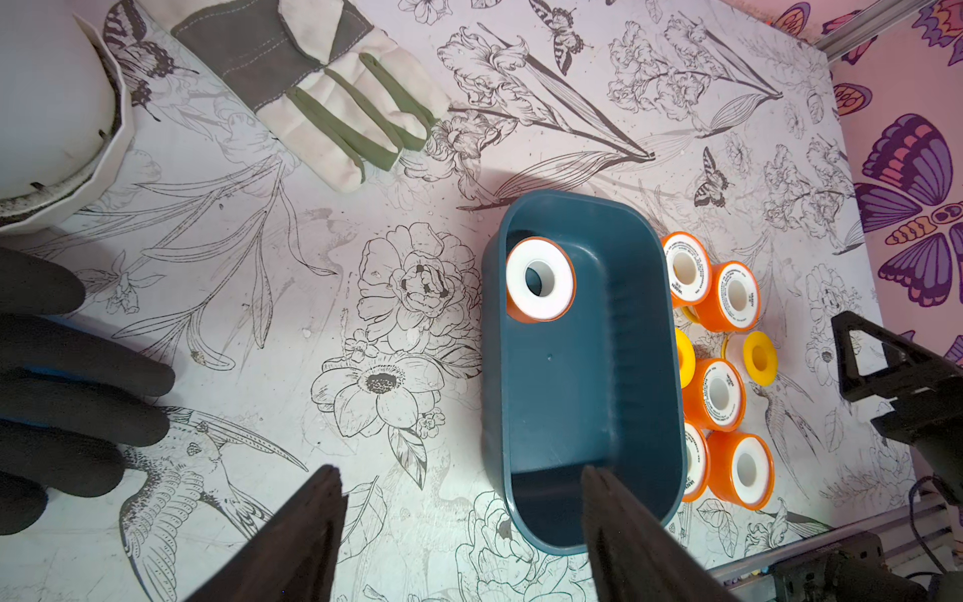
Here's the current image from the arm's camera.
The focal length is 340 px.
What lateral correction lines the TCP up with the black glove, in inches? Answer in JSON. Use signs: + is left.

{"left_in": 9.0}

I need to line up with the orange white-faced spool at (x=730, y=310). How far sideways, in inches? Answer in JSON. Positive means left.

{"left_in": -10.8}

hand lined up w/ the labelled spool at (x=539, y=262) to within 1 inch? Answer in JSON.

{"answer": false}

What is the Euclidean distance from the gripper fingertips to the orange sealing tape spool at (x=740, y=471), in inches? Answer in JSON.

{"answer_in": 16.8}

